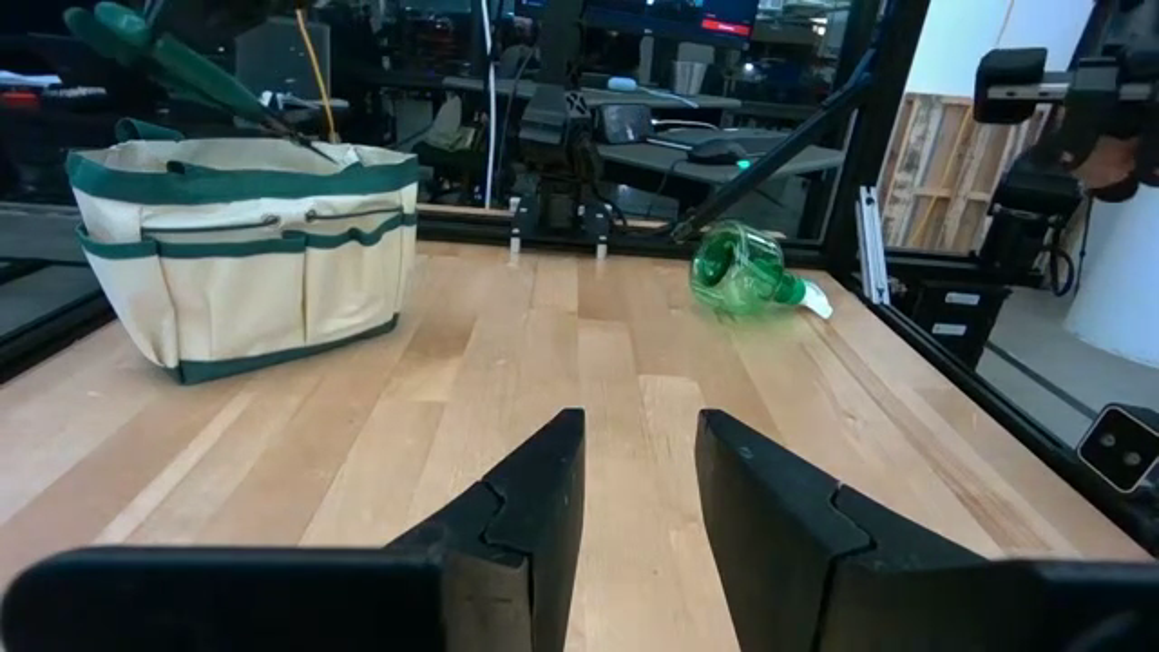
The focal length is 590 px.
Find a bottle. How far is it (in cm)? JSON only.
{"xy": [743, 281], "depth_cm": 59.4}
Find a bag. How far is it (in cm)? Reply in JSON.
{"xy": [247, 236], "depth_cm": 38.5}
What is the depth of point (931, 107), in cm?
318.9
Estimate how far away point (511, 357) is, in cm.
48.3
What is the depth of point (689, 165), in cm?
106.5
